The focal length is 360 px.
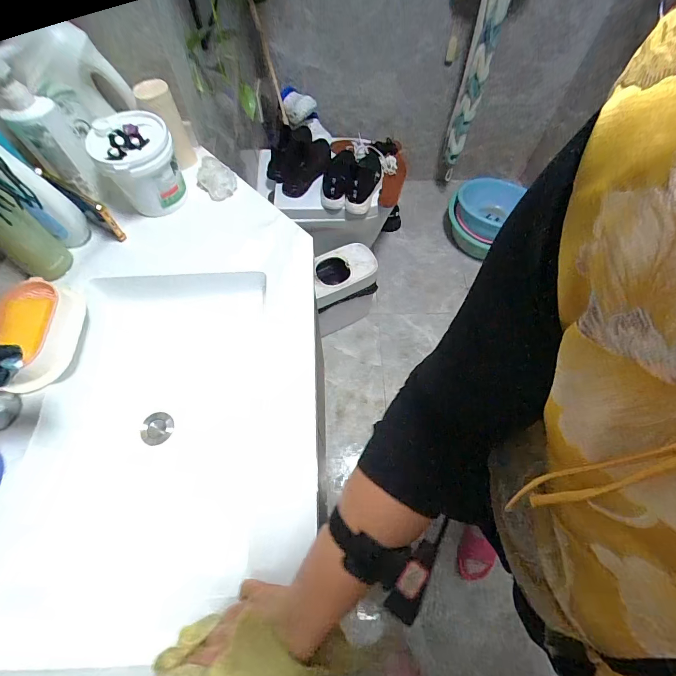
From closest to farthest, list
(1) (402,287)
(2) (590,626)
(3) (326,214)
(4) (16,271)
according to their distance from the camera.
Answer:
(2) (590,626)
(4) (16,271)
(3) (326,214)
(1) (402,287)

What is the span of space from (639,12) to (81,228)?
1.680 metres

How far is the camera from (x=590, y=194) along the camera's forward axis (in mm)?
149

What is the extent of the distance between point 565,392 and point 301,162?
47.07 inches

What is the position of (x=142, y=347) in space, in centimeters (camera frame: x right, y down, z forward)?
(-35.2, 1.8, 65.4)

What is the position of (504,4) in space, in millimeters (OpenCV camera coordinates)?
(518, -1039, 1133)

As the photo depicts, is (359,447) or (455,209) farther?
(455,209)

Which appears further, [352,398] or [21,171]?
[352,398]

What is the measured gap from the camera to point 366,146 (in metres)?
1.238

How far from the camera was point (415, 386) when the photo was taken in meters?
0.367

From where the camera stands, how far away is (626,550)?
7.79 inches

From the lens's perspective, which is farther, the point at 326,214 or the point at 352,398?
the point at 352,398

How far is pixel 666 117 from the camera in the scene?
12.7cm

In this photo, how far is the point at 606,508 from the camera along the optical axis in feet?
0.635

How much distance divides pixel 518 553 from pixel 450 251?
148.0 centimetres

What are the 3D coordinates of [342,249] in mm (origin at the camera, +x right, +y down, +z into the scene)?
(14, -309, 1267)

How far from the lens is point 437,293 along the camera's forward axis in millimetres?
1586

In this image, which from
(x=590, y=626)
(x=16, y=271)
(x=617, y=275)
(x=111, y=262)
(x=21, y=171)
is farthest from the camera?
(x=111, y=262)

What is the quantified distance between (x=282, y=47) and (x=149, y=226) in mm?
1009

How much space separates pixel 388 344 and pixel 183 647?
1197 mm

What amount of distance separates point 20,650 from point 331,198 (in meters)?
1.139

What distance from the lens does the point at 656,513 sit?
16.2 cm

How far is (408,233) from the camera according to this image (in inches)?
66.51
